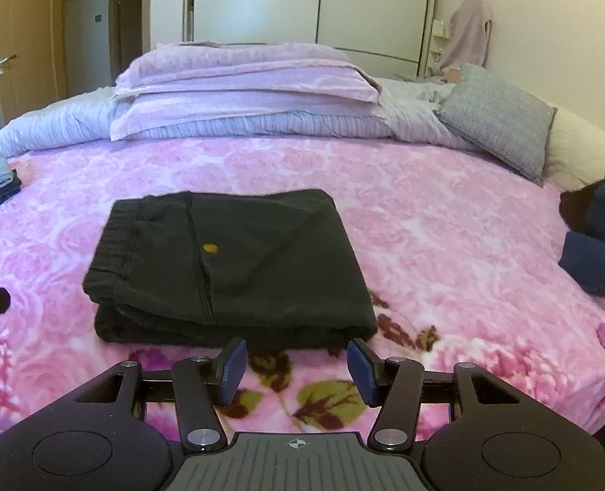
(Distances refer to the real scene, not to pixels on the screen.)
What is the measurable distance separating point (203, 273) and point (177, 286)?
1.03 inches

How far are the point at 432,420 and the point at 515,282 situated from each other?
29.0 cm

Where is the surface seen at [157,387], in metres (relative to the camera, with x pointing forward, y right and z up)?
(0.078, -0.041, -0.040)

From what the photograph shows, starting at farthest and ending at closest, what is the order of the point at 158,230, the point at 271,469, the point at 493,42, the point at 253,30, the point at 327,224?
the point at 253,30
the point at 493,42
the point at 327,224
the point at 158,230
the point at 271,469

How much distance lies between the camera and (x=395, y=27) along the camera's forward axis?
2.018 meters

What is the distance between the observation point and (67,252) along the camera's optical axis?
0.379 m

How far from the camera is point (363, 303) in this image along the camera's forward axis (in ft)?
0.907

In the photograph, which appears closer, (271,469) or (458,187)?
(271,469)

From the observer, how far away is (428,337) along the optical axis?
30.0 cm

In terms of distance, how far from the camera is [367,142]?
0.869 m

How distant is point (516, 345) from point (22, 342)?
1.830 feet

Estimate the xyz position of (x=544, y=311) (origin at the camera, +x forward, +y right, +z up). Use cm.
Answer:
(34.4, 33.8, -8.3)

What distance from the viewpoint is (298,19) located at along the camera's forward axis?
1.986 m

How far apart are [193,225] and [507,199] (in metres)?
0.720

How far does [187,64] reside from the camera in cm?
71.6

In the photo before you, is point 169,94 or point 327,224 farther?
point 169,94

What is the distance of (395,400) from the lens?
71 mm

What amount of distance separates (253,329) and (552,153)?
3.847 feet

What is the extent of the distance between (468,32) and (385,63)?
76.3cm

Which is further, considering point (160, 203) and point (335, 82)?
point (335, 82)

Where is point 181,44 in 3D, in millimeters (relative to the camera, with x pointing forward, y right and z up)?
(826, -377, 653)

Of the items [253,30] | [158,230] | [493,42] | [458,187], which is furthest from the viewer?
[253,30]

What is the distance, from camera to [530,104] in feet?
2.839
